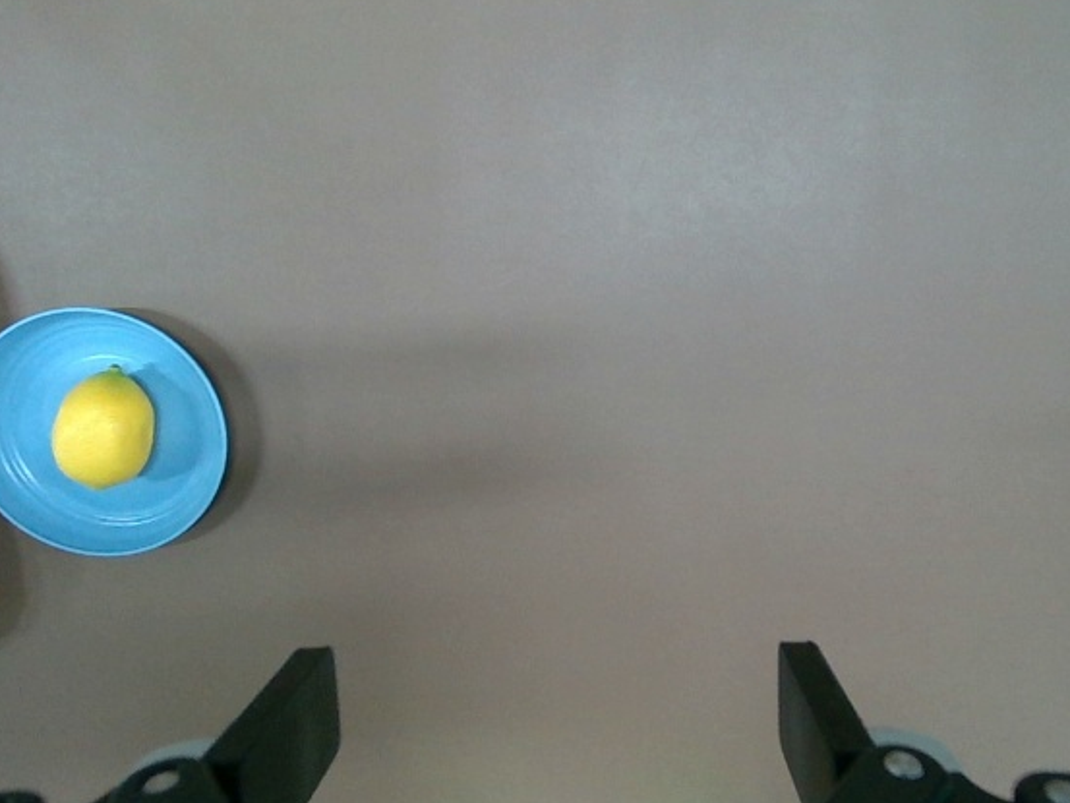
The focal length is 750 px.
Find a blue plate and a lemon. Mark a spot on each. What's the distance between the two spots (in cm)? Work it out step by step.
Blue plate: pixel (49, 353), depth ≈ 58.1 cm
Lemon: pixel (105, 420), depth ≈ 54.2 cm
Offset across the image ≈ 8.7 cm
Depth offset = 58.1 - 54.2 = 3.9 cm
Straight-line distance = √(offset across the image² + depth offset²) = √(8.7² + 3.9²) = 9.5 cm
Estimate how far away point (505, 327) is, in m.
0.598
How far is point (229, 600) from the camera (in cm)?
63.4
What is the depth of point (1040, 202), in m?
0.595
